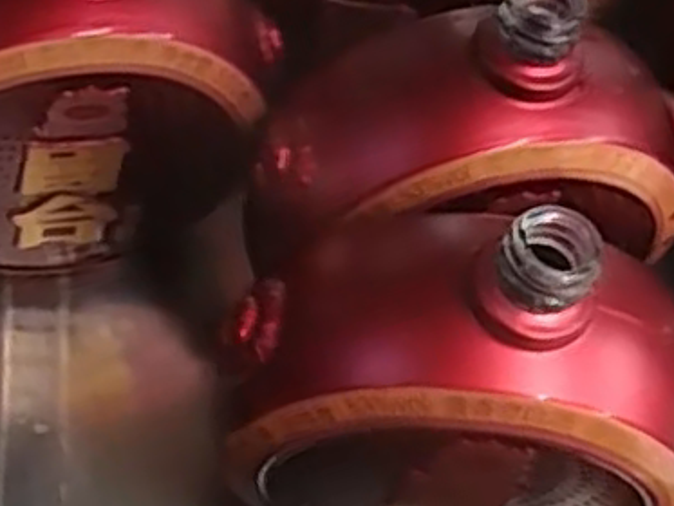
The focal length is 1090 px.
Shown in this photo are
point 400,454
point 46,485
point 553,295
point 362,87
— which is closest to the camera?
point 553,295

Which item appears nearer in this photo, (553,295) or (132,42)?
(553,295)

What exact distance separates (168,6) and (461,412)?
0.475 ft

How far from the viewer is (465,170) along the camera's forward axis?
0.990 feet

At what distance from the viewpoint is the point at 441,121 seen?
0.309 metres

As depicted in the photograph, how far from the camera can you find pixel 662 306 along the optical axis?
323mm

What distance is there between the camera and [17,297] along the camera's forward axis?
39.8 centimetres

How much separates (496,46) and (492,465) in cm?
11.4

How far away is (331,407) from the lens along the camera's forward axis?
0.880ft

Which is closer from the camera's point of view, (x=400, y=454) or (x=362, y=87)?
(x=400, y=454)

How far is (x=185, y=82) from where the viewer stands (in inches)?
12.50

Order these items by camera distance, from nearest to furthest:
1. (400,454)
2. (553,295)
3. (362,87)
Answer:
(553,295)
(400,454)
(362,87)

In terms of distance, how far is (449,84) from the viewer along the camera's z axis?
12.31 inches

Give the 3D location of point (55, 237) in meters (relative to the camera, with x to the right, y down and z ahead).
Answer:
(-0.098, -0.005, 0.369)

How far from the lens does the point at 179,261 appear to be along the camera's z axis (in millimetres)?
427

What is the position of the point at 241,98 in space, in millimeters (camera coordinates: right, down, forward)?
(-30, -47, 333)

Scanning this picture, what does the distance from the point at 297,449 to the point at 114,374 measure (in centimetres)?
19.3

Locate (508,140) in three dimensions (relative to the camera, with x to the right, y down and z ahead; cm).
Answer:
(4.6, -3.1, 30.2)

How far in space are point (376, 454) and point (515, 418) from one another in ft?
0.131

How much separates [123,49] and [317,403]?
113mm

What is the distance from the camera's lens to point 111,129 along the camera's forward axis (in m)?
0.325

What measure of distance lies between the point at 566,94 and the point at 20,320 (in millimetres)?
226

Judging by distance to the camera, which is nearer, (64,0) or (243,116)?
(64,0)
